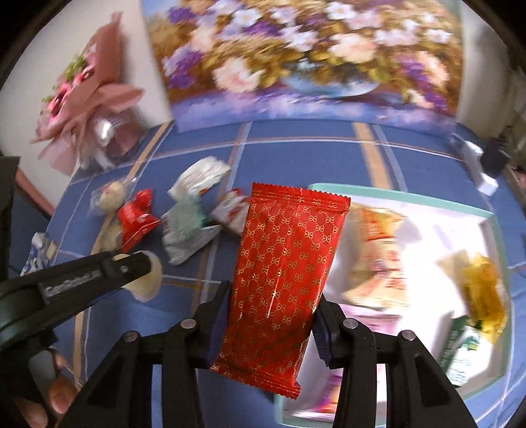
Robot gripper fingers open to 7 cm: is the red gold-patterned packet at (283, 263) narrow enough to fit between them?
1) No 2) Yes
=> 2
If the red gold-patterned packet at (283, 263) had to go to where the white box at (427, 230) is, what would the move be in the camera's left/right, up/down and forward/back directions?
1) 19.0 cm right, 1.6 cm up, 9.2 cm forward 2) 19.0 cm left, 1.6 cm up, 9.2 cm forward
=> 1
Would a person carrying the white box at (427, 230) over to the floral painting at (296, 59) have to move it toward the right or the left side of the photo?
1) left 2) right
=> 1
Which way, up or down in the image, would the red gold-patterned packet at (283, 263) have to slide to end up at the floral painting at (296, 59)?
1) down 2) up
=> 2
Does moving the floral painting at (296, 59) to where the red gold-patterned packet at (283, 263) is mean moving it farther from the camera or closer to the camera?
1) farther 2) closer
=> 2
